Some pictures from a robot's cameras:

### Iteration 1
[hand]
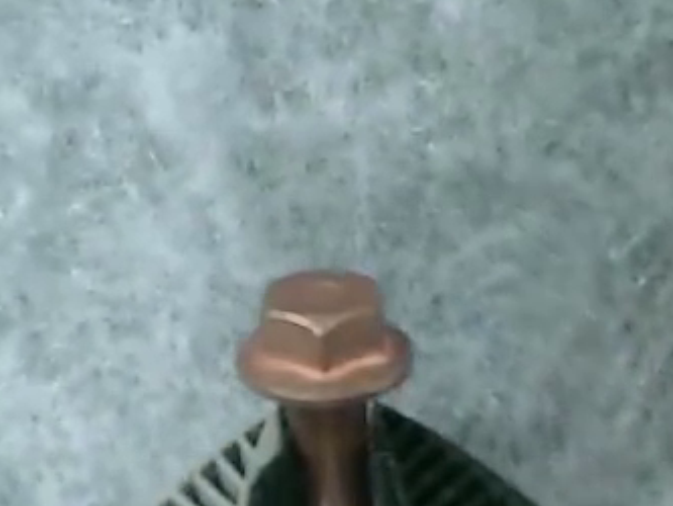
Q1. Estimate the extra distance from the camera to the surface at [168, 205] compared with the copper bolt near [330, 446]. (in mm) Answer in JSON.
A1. {"result_mm": 27}

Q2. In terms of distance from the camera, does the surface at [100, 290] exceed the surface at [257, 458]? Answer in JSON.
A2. {"result": true}

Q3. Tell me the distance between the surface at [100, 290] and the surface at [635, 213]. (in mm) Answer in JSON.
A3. {"result_mm": 84}


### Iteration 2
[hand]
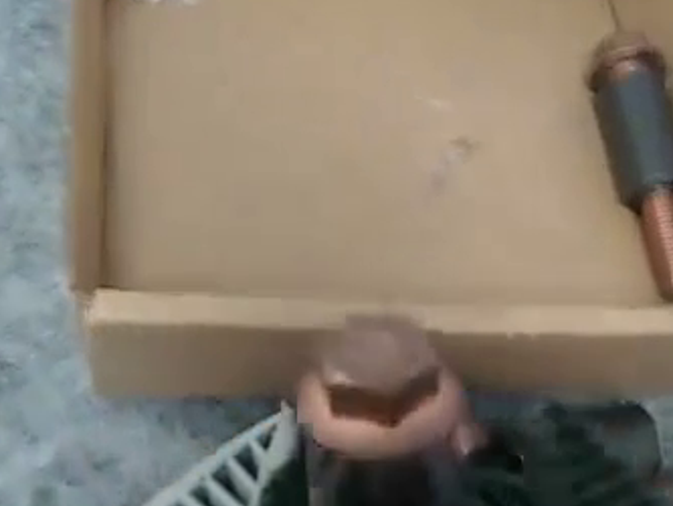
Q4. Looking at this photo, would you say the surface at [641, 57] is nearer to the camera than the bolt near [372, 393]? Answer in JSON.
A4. {"result": false}

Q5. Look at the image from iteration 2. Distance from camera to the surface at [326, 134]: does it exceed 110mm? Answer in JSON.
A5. {"result": true}


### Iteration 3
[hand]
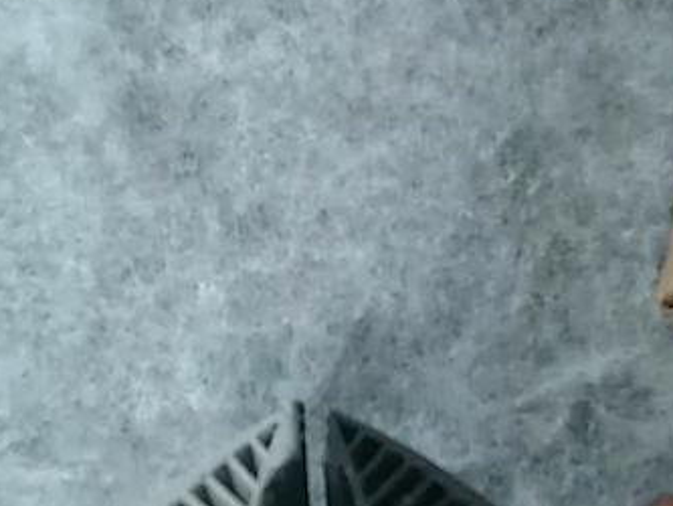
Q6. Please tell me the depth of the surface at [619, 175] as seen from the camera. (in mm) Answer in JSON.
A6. {"result_mm": 161}

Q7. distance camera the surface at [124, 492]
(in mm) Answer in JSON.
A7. {"result_mm": 144}

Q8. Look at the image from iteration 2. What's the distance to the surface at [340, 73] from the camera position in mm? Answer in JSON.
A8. {"result_mm": 248}

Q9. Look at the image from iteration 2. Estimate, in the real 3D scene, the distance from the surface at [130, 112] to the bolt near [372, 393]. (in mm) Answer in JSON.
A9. {"result_mm": 142}

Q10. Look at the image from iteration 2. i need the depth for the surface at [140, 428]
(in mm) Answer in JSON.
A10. {"result_mm": 185}

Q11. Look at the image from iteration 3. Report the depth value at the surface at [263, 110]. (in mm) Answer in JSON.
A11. {"result_mm": 159}

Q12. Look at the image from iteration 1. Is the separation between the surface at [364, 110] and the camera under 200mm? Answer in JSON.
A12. {"result": true}

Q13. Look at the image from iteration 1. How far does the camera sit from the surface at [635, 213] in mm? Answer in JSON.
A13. {"result_mm": 145}

